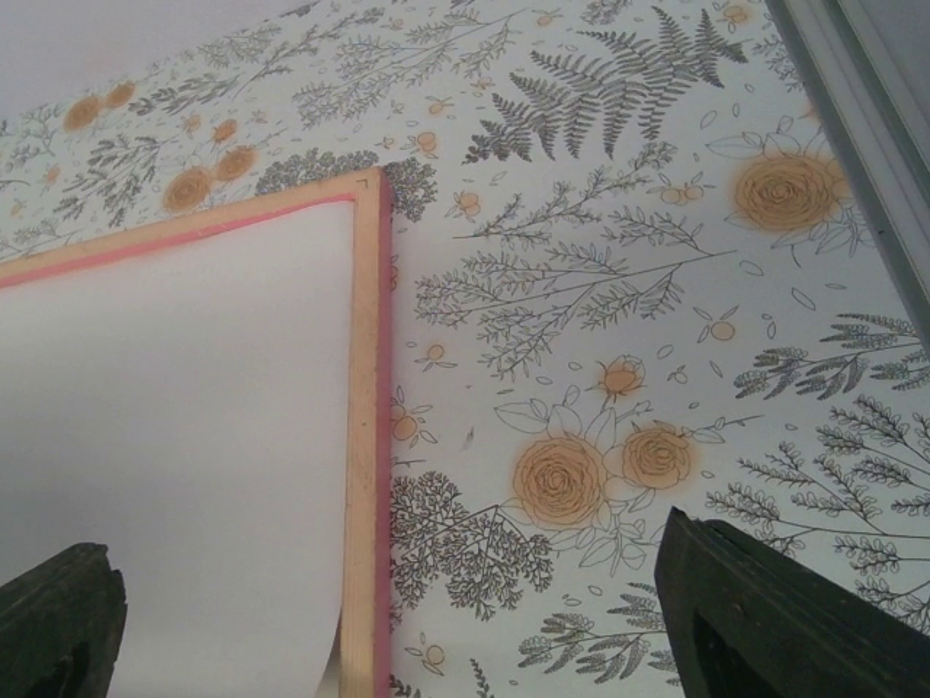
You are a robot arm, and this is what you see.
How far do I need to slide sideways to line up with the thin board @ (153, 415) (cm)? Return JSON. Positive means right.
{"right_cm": -14.1}
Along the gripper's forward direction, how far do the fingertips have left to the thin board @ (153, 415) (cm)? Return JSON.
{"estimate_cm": 24.3}
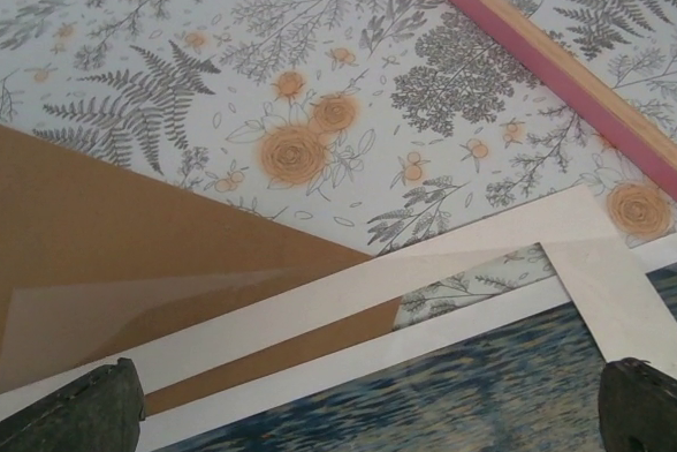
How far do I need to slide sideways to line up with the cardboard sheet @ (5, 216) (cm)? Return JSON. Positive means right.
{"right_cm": -21.4}
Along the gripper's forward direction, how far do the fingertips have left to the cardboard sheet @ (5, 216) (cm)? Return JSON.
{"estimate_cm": 19.0}
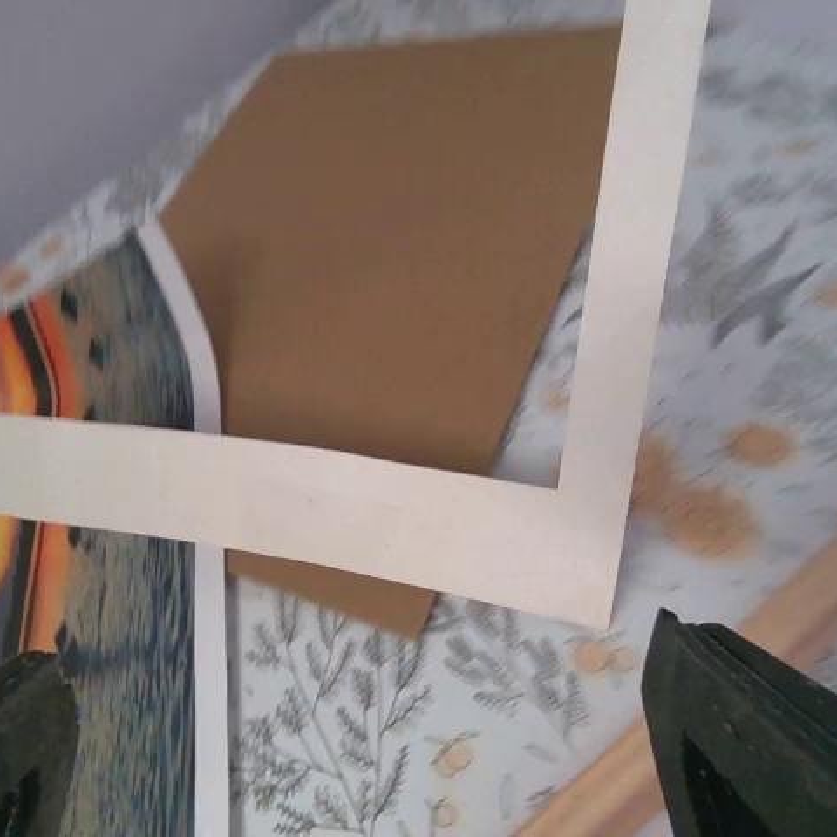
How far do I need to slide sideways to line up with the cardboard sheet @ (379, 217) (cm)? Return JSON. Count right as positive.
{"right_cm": 0.9}
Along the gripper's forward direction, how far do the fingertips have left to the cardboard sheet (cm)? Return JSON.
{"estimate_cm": 38.4}
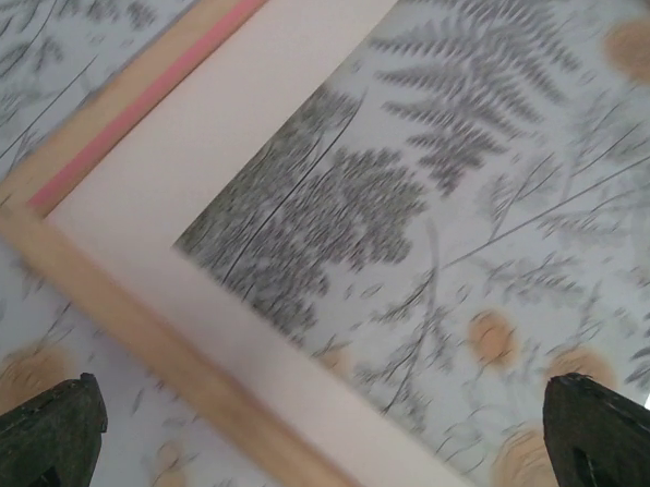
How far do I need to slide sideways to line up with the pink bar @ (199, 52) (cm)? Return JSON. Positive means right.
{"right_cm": -5.8}
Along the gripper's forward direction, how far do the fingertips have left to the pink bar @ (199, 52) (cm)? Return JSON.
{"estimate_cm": 16.7}
